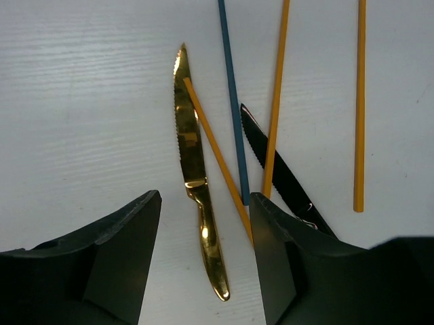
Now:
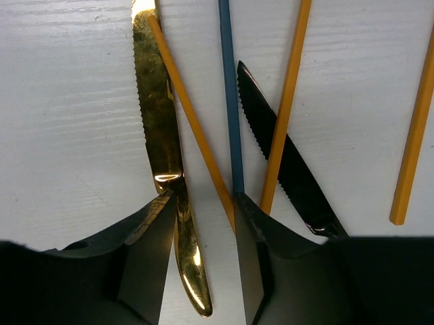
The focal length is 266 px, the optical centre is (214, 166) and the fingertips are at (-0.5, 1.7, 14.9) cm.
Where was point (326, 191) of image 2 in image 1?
[306, 189]
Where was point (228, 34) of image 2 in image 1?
[233, 87]
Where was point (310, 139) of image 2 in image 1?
[291, 152]
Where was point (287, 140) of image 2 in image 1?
[276, 154]
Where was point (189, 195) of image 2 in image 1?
[211, 196]
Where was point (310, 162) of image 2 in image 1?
[292, 169]
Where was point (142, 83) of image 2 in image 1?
[179, 119]
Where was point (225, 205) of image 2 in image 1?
[237, 203]
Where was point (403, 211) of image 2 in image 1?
[361, 202]
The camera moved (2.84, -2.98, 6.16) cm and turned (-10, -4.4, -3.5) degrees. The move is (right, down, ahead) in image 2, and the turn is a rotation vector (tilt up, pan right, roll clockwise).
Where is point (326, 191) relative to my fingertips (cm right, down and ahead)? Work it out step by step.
In image 1: (306, 189)
Lens distortion: small
With the camera's turn undone = (306, 189) rotated by (10, 4.4, 3.5) degrees = (329, 149)
Shift in y = 149 - 191 = -42 px
Pixels from centre = 149 - 166 = -17 px
Depth = (focal length · move down - pixels from centre · move ahead) / shift = (266 · (-2.98) - (-17) · 6.16) / (-42) = (-792.68 - (-104.72)) / (-42) = -687.96 / (-42) = 16.4 cm
Right of the camera = (x - centre x) · depth / focal length = (326 - 214) · 16.4 / 266 = 6.9 cm
Down from the camera = (y - centre y) · depth / focal length = (191 - 166) · 16.4 / 266 = 1.5 cm
From the fingertips = (right, down, depth) - fingertips = (6.9, 1.5, 16.4) - (-0.5, 1.7, 14.9) = (7.4, -0.2, 1.5) cm
Between the fingers? no
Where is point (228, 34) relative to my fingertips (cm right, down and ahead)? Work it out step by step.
In image 1: (233, 87)
Lens distortion: small
With the camera's turn undone = (233, 87) rotated by (10, 4.4, 3.5) degrees = (263, 34)
Shift in x = 263 - 228 = 35 px
Pixels from centre = 263 - 214 = 49 px
Depth = (focal length · move right - pixels from centre · move ahead) / shift = (266 · 2.84 - 49 · 6.16) / 35 = (755.44 - 301.84) / 35 = 453.6 / 35 = 13.0 cm
Right of the camera = (x - centre x) · depth / focal length = (228 - 214) · 13.0 / 266 = 0.7 cm
Down from the camera = (y - centre y) · depth / focal length = (34 - 166) · 13.0 / 266 = -6.5 cm
From the fingertips = (right, down, depth) - fingertips = (0.7, -6.5, 13.0) - (-0.5, 1.7, 14.9) = (1.2, -8.2, -1.9) cm
Between the fingers? no
